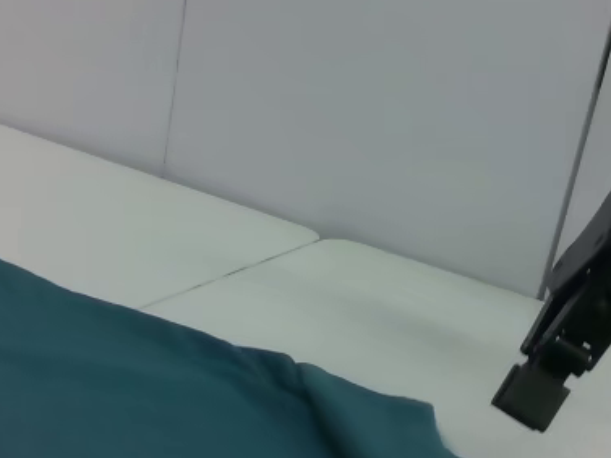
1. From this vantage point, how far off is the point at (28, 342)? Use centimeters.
54.5 cm, roughly.
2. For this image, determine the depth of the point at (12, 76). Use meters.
The depth is 1.045 m.
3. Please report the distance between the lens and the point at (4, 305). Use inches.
I'd say 23.1 in.
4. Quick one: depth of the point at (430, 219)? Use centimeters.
The point at (430, 219) sits about 86.1 cm away.
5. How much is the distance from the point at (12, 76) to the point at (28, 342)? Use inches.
The distance is about 22.4 in.
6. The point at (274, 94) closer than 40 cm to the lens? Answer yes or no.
no
